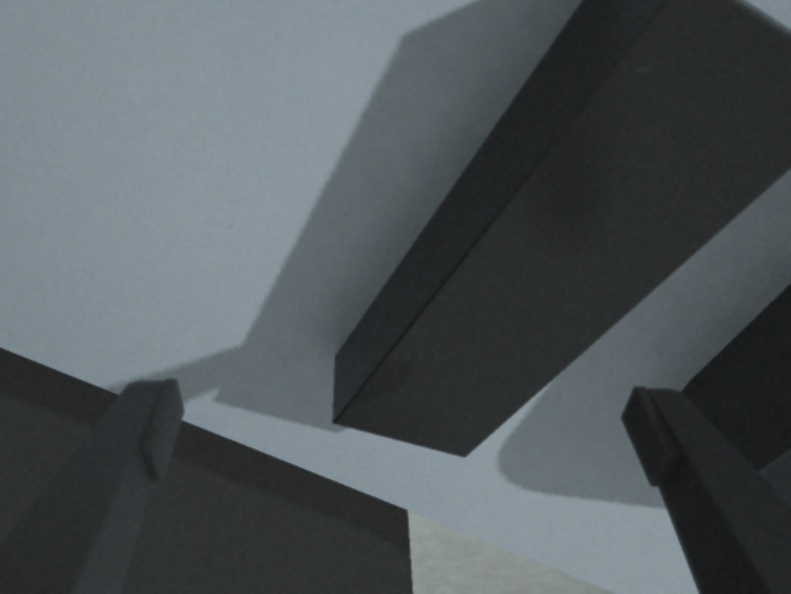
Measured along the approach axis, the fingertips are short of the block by 2.4 cm.
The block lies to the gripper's right.
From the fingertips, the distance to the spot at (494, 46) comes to 7.3 cm.
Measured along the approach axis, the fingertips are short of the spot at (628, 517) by 7.0 cm.
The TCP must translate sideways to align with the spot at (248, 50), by 3.2 cm to the left.
